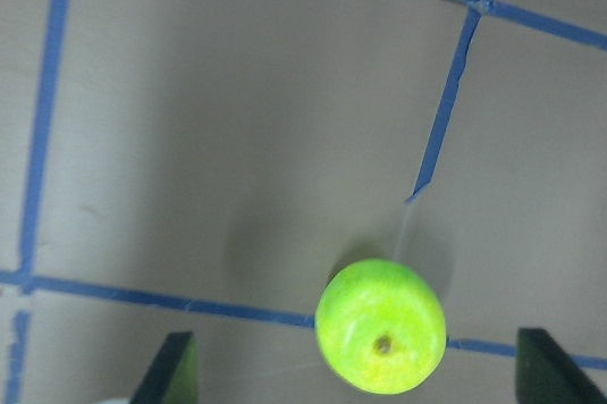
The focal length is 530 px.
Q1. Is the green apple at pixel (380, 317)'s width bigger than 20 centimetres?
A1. no

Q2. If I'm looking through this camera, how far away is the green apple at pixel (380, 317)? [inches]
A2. Roughly 12.9 inches from the viewpoint.

